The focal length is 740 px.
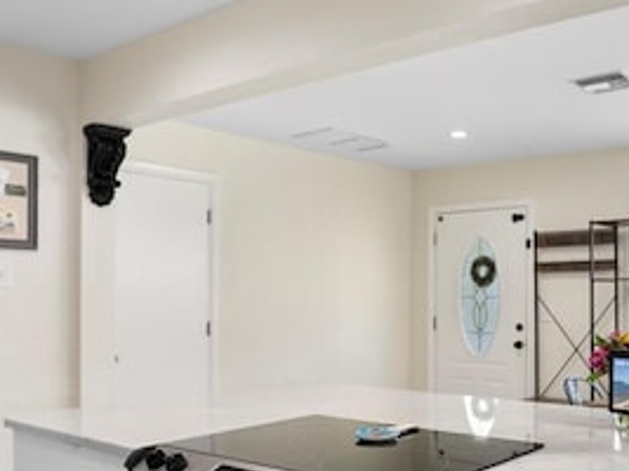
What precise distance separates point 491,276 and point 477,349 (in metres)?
0.64

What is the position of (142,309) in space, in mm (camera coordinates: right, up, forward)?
(-980, -453, 4661)

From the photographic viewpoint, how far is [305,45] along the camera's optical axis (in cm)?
280

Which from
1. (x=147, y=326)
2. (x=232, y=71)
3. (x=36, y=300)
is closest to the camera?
(x=232, y=71)

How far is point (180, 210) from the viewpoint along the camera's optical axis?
492cm

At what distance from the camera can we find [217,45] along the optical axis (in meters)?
3.21

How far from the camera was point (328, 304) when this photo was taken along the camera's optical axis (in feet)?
19.1

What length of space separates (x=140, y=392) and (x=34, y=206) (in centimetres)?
133

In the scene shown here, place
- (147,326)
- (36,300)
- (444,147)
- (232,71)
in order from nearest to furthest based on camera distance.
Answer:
1. (232,71)
2. (36,300)
3. (147,326)
4. (444,147)

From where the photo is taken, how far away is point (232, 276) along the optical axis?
517cm

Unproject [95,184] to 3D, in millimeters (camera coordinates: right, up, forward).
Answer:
(-1038, 235, 3971)

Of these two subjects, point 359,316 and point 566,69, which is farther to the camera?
point 359,316

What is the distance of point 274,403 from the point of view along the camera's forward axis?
2637mm

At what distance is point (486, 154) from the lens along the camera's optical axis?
19.0 feet

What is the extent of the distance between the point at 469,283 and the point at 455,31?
417 centimetres

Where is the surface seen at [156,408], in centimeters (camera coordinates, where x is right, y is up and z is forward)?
(-51, -59, 260)

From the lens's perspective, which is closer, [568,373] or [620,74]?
[620,74]

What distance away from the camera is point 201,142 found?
5082mm

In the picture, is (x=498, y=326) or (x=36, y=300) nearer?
(x=36, y=300)

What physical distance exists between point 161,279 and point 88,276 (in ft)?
2.66

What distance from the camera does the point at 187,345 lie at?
4854 mm

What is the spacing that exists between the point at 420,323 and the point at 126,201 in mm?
2953

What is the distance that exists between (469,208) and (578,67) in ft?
9.22
